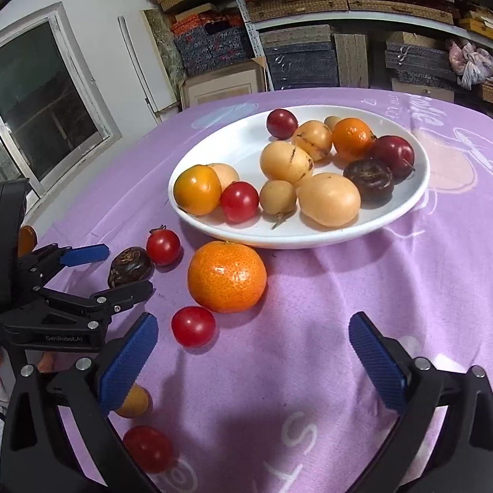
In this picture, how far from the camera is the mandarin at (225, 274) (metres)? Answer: 0.122 metres
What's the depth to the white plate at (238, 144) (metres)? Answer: 0.288 metres
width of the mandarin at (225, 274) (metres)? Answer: 0.046 metres
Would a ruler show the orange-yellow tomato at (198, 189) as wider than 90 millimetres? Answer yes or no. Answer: no
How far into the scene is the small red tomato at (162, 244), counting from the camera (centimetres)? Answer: 18.1 centimetres
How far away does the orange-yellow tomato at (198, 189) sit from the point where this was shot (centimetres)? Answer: 16.5 centimetres
